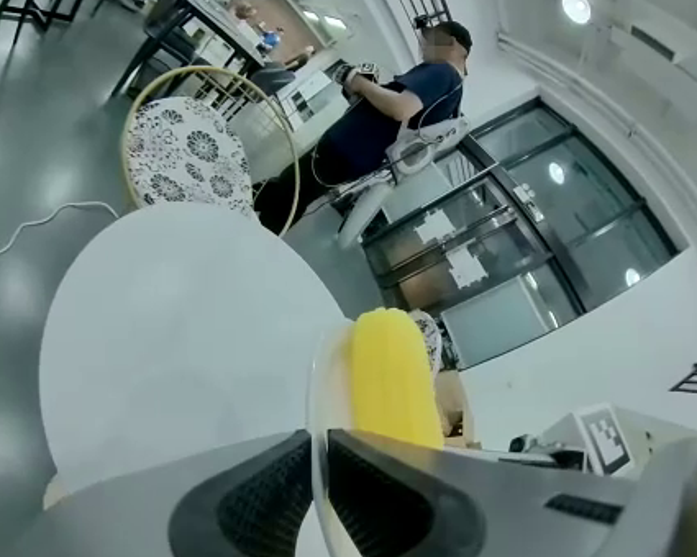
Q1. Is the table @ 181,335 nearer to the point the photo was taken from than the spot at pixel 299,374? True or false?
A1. True

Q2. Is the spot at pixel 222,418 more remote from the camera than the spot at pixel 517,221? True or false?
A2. False

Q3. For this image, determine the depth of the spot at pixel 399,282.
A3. 406.8cm

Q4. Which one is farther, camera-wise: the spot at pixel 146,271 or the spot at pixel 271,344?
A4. The spot at pixel 271,344

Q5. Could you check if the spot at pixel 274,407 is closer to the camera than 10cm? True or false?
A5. False

